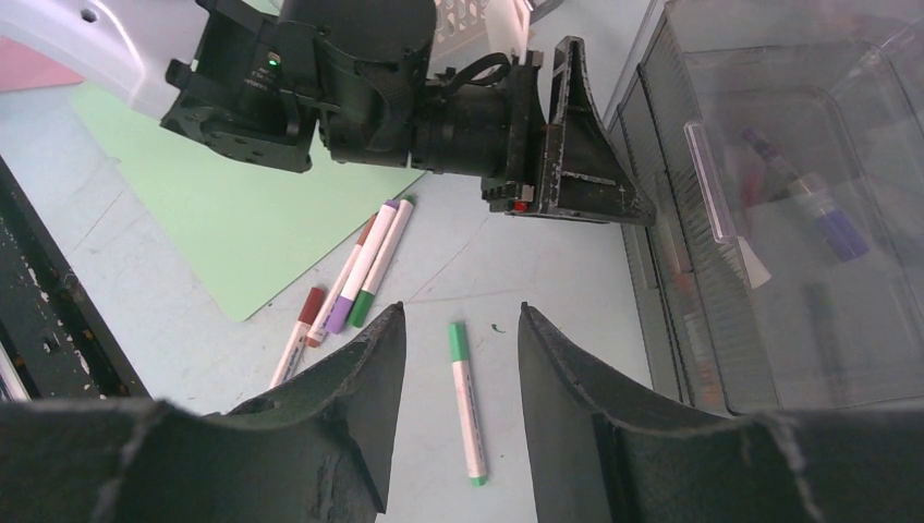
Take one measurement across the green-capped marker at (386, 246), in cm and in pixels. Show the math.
Real span: about 12.4 cm
Edges: (353, 324), (409, 195)
Span in the image = sqrt((409 - 353)^2 + (324 - 195)^2) = 141 px
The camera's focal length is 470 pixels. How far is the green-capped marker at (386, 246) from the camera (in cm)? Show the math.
Distance from the camera = focal length * real span / span in the image = 470 * 12.4 / 141 = 41.3 cm
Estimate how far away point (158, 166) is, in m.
0.439
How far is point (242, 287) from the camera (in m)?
0.403
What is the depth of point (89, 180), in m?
0.440
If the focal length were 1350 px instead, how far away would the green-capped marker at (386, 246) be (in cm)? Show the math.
Distance from the camera = focal length * real span / span in the image = 1350 * 12.4 / 141 = 118.7 cm
